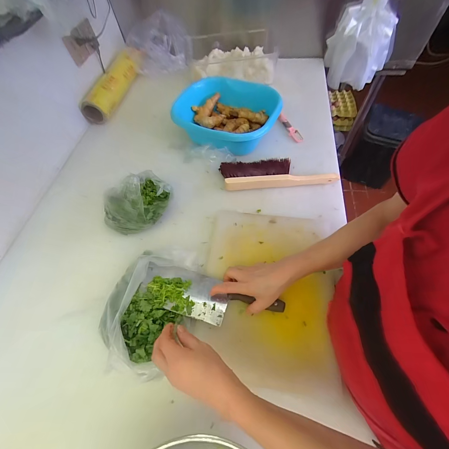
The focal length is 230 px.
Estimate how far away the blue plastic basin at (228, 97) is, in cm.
76.7
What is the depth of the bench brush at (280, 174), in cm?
68.5
